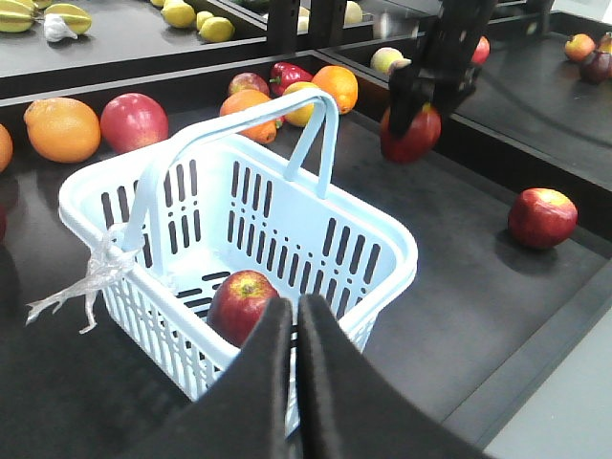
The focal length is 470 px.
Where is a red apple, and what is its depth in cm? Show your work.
Position in the image: (542, 215)
Opposite edges: (542, 188), (542, 248)
Apparent size = 248 − 188 = 60 px
Actual size ≈ 7.8 cm
Distance = focal length × actual size / apparent size = 470 × 7.8 / 60 = 61.1 cm
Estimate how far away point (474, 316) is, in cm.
53.0
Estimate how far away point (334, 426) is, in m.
0.065
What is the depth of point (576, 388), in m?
0.453
